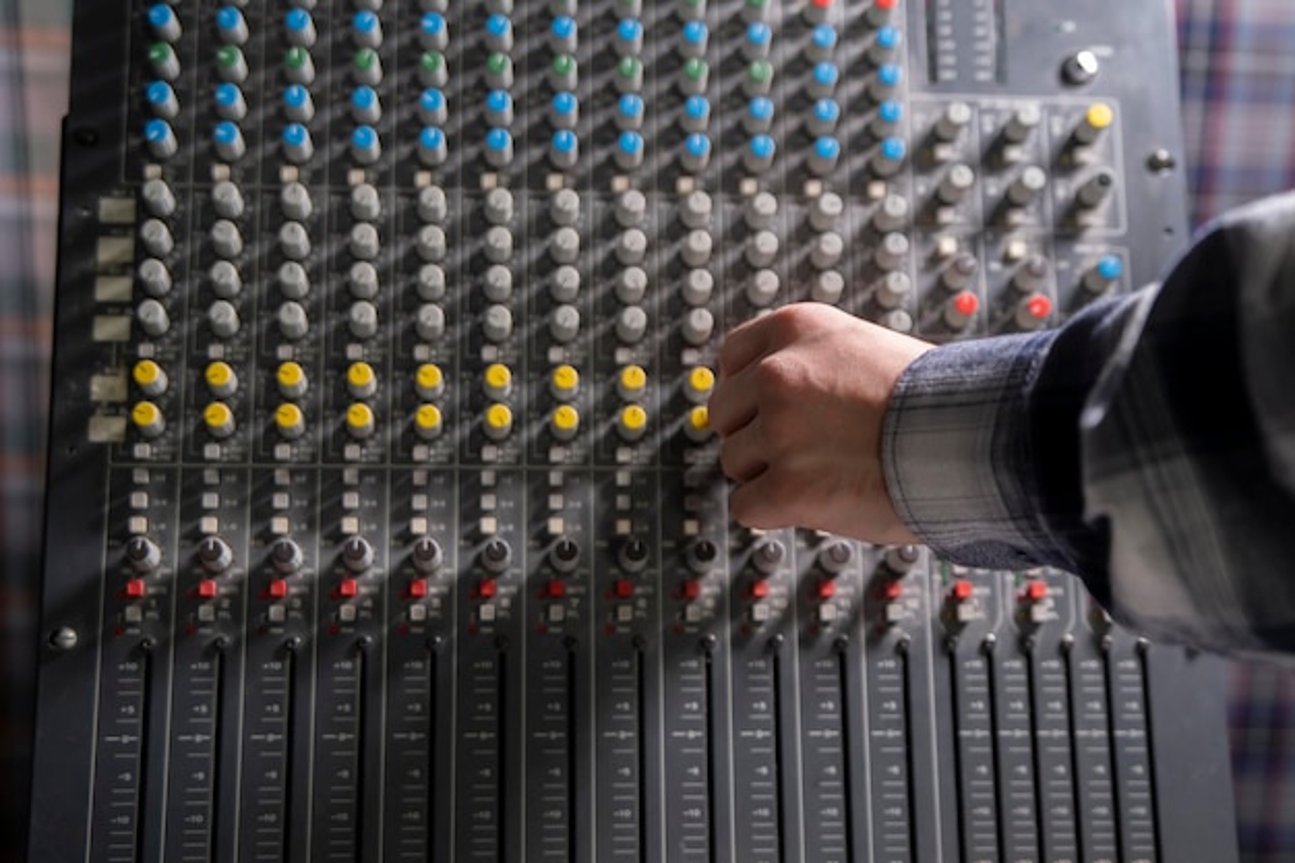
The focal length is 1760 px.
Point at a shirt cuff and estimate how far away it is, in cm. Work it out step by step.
Pixel: (969, 452)
Edge pixels: (962, 342), (975, 566)
Apparent size = √((975 - 962)² + (566 - 342)²) = 224 px
Physical size ≈ 9.3 cm
Distance from the camera = focal length · physical size / apparent size = 1760 · 9.3 / 224 = 73.1 cm
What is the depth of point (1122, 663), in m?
0.87
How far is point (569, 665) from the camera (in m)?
0.85
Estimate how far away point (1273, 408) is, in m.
0.60
